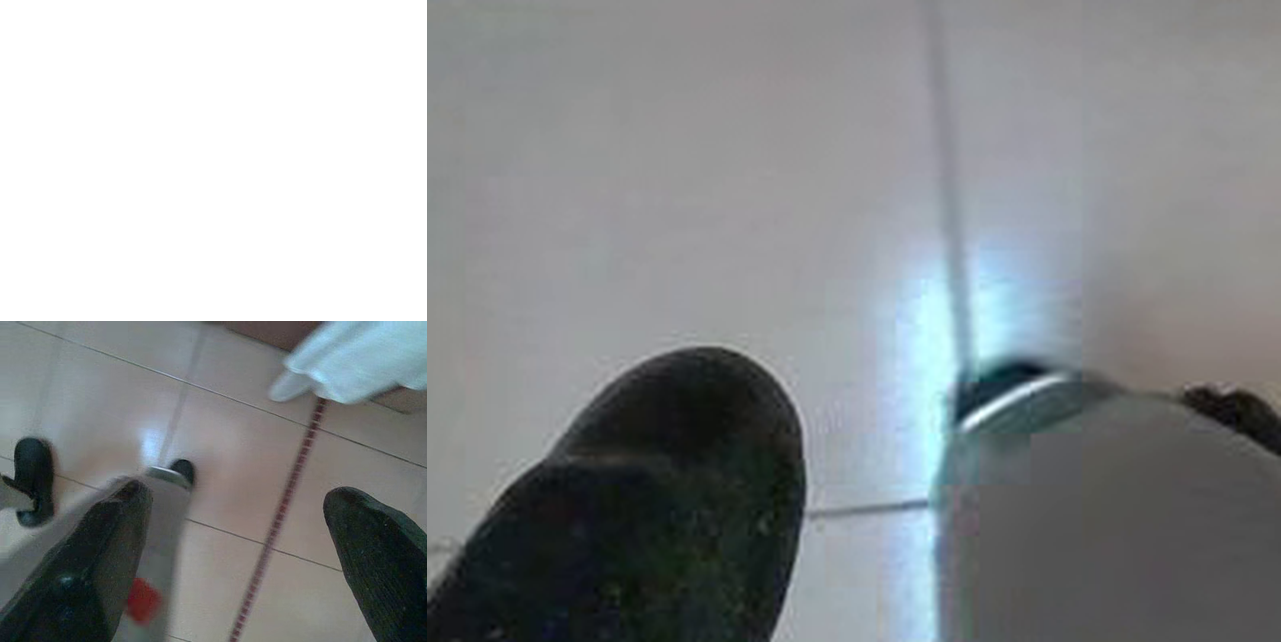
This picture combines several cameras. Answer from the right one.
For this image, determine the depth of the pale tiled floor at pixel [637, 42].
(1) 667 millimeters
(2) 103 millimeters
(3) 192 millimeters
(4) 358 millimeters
(1)
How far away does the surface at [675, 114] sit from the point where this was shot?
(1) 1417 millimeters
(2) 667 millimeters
(2)
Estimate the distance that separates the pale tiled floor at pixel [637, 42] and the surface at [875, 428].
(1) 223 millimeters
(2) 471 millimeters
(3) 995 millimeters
(1)
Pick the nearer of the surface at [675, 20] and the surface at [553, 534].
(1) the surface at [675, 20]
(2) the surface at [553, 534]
(2)
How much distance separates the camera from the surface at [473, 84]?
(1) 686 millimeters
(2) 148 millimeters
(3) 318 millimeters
(1)
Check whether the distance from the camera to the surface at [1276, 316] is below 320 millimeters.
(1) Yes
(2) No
(2)
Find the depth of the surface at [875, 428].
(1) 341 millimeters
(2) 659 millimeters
(2)
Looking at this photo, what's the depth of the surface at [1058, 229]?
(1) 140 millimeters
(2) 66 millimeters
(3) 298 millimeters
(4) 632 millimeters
(4)
